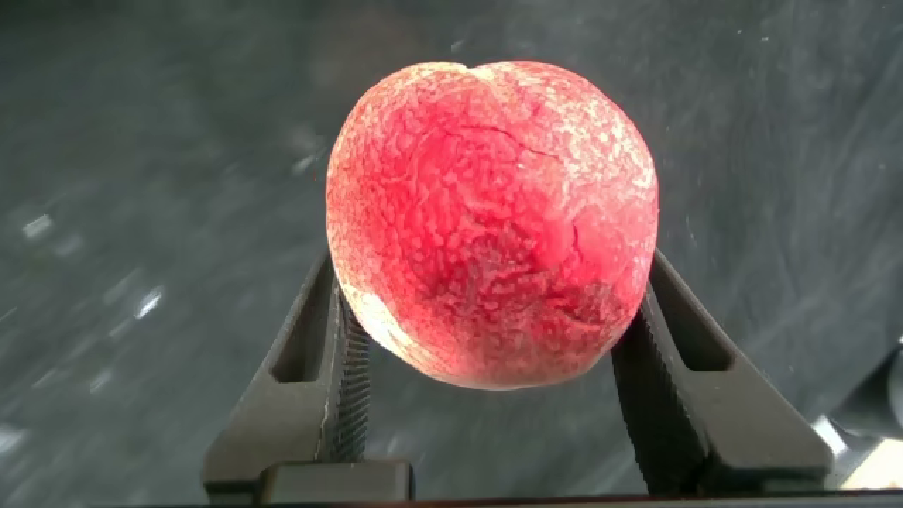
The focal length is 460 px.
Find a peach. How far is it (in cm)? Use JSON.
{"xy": [494, 182], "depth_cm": 6.6}
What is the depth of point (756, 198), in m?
0.27
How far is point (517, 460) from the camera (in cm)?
23.1
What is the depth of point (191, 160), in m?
0.14
